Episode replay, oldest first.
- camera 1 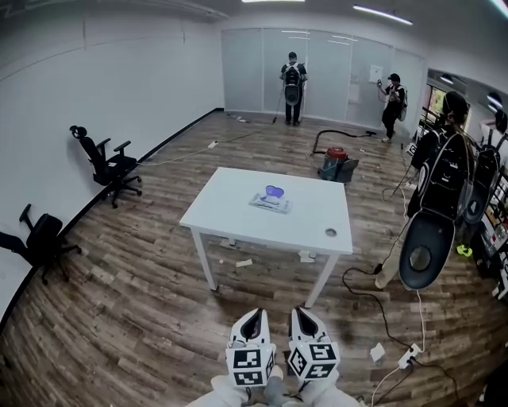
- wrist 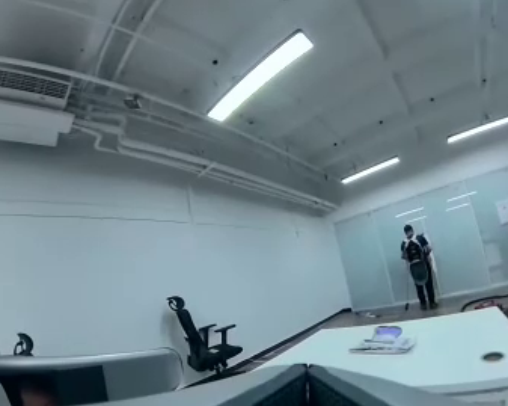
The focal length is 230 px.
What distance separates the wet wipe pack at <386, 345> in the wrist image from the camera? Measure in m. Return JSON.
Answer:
{"estimate_m": 0.53}
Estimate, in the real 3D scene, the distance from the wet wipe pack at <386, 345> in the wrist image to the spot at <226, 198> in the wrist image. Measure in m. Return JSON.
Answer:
{"estimate_m": 3.32}
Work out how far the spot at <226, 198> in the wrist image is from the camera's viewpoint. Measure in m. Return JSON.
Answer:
{"estimate_m": 3.71}
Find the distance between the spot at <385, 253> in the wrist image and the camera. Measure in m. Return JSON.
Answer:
{"estimate_m": 4.30}
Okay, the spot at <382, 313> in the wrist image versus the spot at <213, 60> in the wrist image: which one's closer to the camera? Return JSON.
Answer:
{"estimate": "spot at <213, 60> in the wrist image"}
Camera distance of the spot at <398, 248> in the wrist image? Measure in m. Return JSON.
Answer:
{"estimate_m": 4.10}
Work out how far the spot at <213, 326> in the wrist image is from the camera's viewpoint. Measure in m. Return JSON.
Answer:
{"estimate_m": 2.57}
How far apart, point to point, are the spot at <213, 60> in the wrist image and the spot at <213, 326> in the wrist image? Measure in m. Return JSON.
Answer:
{"estimate_m": 3.11}
